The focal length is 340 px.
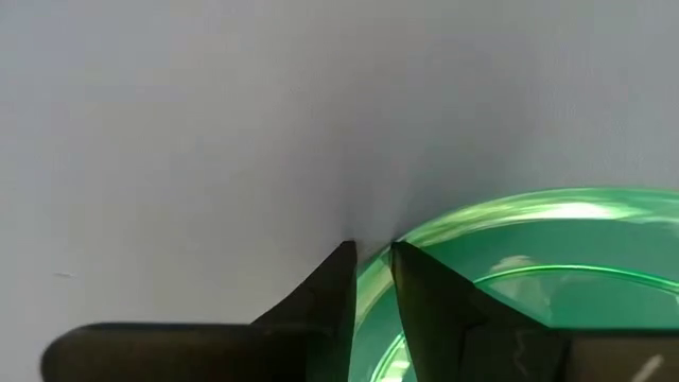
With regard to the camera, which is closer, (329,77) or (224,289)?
(329,77)

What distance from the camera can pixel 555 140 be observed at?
0.314 feet

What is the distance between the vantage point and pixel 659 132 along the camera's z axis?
3.73 inches

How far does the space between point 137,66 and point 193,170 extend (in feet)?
0.10

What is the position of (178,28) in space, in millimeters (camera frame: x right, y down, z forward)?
(-40, -41, 84)

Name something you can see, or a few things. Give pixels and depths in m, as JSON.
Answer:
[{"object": "small translucent green plate", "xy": [530, 264], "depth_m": 0.109}]

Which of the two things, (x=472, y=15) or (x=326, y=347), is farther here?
(x=472, y=15)

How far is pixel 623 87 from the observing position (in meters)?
0.09

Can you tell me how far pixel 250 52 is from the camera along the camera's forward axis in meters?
0.09

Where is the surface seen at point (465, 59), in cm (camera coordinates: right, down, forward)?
(3.1, -3.5, 8.8)

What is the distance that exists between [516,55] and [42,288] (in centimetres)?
16.3

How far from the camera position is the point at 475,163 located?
9.8 centimetres

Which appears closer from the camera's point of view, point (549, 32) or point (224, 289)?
point (549, 32)

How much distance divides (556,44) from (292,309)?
0.09 meters

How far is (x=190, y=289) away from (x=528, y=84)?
0.395 feet

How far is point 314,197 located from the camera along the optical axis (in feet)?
0.34

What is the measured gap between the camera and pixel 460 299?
67mm

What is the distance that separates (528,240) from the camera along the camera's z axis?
4.17 inches
